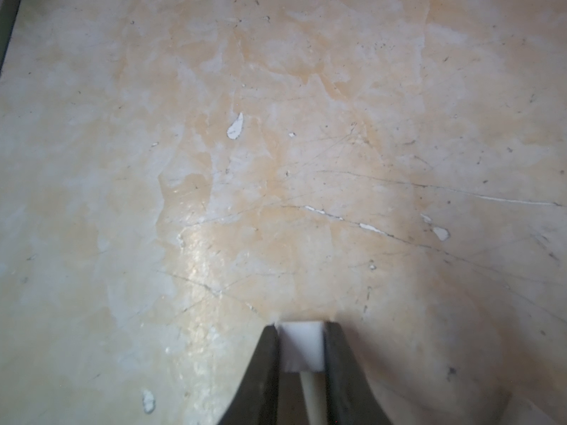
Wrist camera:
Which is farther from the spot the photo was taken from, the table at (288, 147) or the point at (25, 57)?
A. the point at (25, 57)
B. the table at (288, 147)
A
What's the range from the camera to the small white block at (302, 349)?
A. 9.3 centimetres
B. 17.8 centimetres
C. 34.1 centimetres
A
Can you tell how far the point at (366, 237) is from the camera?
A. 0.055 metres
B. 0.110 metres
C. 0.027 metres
B
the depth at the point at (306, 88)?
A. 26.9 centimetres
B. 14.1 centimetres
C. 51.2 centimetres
B
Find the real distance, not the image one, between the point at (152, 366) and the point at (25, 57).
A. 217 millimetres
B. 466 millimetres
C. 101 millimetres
A
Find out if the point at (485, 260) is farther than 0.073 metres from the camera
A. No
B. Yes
B
